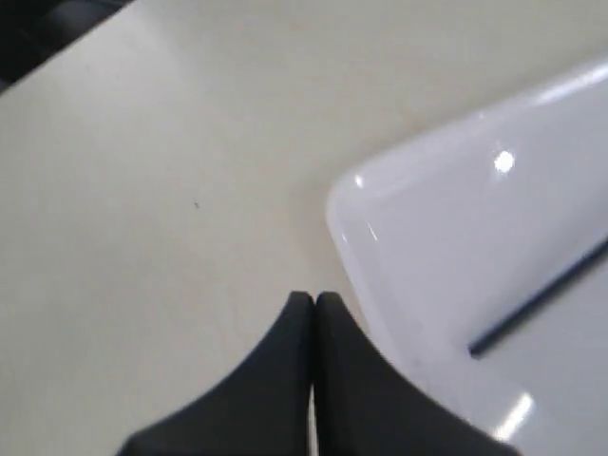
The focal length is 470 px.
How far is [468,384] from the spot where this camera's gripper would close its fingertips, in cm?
9.8

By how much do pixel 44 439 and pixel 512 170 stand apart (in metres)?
0.276

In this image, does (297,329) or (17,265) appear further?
(17,265)

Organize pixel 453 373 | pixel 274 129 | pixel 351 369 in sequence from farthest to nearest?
pixel 274 129
pixel 453 373
pixel 351 369

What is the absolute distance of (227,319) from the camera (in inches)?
9.67

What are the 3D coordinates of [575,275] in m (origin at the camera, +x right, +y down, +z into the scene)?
(0.113, 0.027, 0.197)

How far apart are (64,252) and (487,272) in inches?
10.73

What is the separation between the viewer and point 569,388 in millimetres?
174

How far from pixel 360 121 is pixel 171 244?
0.142 meters

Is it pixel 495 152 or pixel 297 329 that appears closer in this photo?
pixel 297 329

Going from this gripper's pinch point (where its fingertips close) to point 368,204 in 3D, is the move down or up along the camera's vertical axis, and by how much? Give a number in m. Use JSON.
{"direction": "up", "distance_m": 0.036}

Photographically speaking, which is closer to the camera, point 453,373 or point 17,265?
point 453,373

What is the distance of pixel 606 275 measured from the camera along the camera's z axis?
19.3cm

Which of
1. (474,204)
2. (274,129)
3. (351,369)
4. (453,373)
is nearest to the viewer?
(351,369)

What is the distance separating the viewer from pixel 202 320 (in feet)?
0.822

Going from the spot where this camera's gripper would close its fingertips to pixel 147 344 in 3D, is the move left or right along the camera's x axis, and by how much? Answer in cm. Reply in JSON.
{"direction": "left", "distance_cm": 8.5}

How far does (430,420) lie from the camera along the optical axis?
64mm

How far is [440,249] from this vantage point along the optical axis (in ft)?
0.737

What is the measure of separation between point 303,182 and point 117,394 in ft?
0.499

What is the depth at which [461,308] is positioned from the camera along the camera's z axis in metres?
0.205

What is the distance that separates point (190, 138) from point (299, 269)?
157 millimetres

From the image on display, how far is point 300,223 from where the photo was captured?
26.5cm

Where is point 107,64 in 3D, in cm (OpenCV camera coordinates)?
(-19.5, -14.6, 47.2)

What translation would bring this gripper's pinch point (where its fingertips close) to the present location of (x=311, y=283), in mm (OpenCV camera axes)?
(3, 4, 120)

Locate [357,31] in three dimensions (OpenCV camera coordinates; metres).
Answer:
(0.041, -0.134, 0.355)

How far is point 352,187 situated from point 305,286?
0.208 ft

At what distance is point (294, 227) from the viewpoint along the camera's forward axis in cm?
26.5
